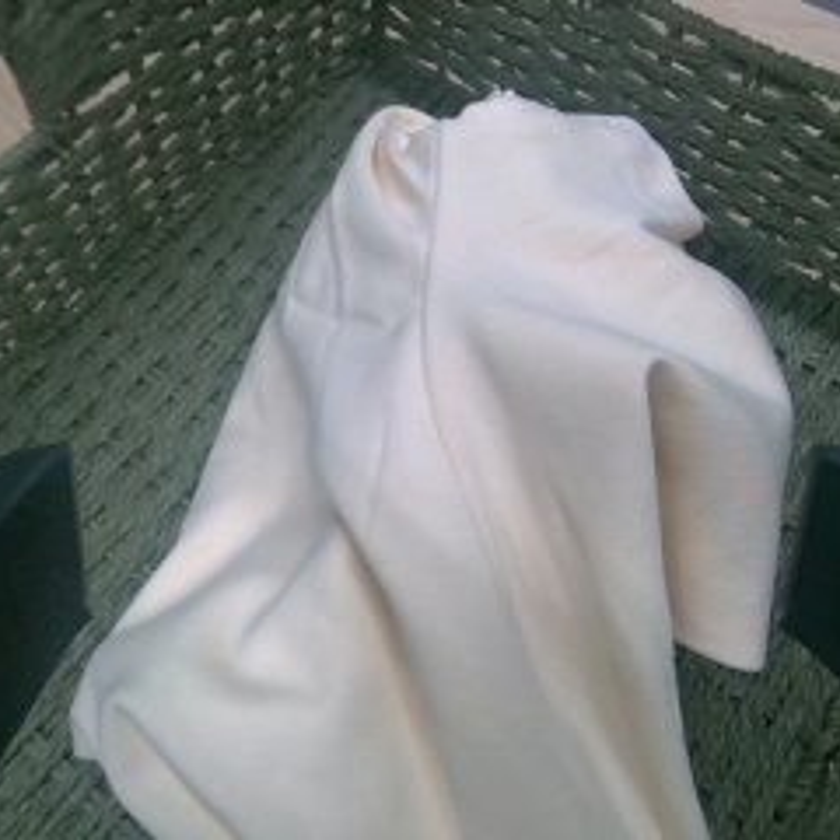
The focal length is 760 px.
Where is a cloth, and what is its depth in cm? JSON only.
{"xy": [467, 509], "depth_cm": 14.0}
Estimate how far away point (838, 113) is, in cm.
20.9
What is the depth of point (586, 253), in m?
0.163
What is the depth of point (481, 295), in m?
0.154
